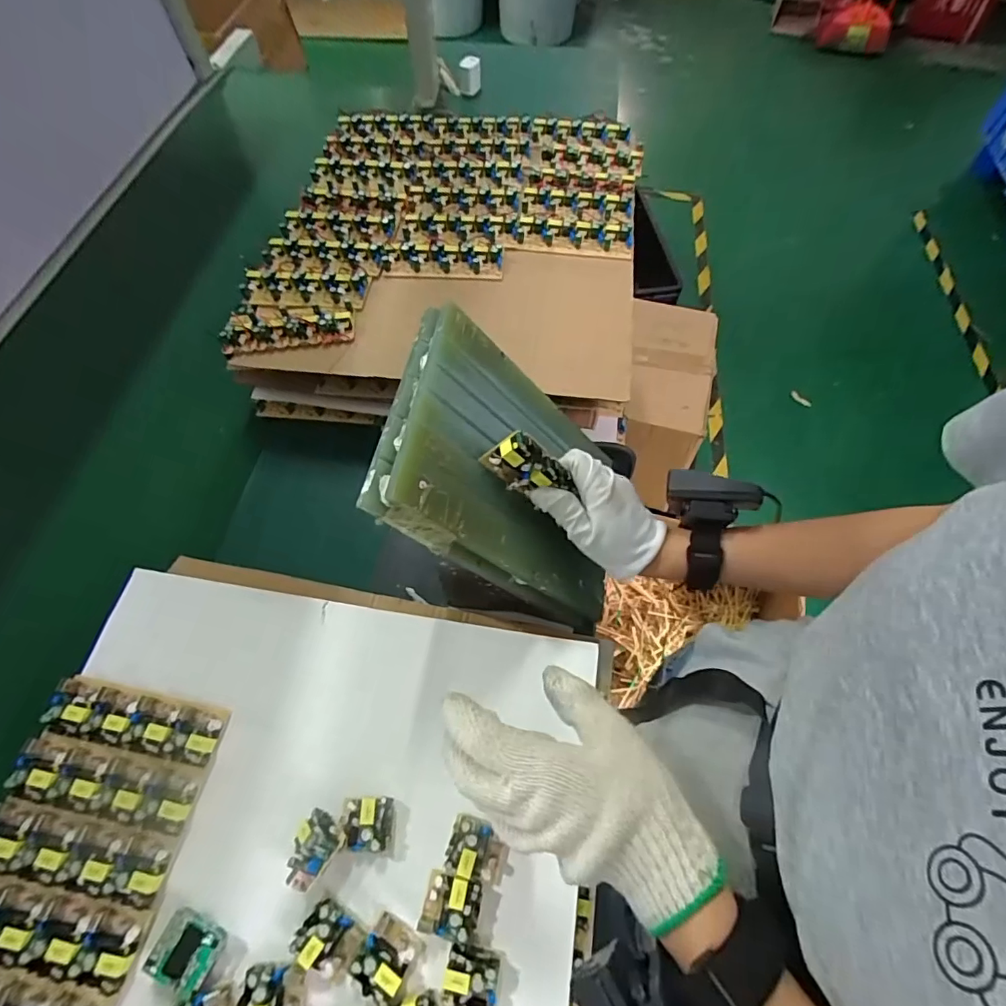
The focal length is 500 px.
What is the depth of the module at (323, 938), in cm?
33.4
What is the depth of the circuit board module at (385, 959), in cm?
32.8
